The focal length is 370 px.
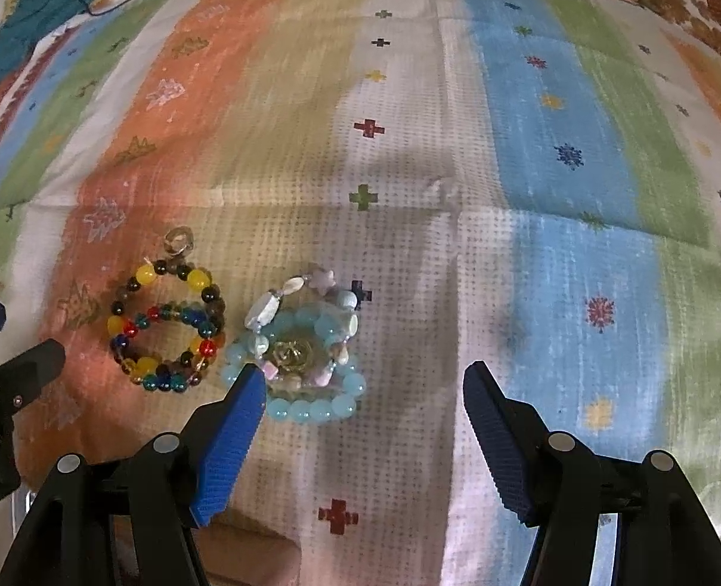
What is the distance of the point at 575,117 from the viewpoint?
0.228m

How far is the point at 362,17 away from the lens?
27.6cm

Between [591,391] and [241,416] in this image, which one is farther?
[591,391]

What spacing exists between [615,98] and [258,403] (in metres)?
0.359

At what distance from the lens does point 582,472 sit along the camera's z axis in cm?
6.2

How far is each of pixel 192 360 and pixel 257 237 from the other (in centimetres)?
7.9

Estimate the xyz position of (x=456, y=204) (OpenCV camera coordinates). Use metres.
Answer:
(0.054, -0.050, 0.199)

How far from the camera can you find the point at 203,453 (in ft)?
0.242

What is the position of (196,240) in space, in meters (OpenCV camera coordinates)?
(-0.101, -0.031, 0.208)

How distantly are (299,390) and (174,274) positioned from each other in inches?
4.10

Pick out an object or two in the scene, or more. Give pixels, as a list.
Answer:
- pale blue bracelets (303, 354)

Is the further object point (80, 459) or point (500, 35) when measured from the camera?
point (500, 35)

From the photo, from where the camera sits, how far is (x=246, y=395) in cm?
10.1

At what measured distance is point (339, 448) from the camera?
0.550 ft

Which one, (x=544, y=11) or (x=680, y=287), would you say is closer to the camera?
(x=680, y=287)

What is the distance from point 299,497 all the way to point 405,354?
0.299 feet

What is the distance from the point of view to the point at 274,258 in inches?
7.89

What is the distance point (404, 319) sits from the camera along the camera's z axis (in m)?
0.184
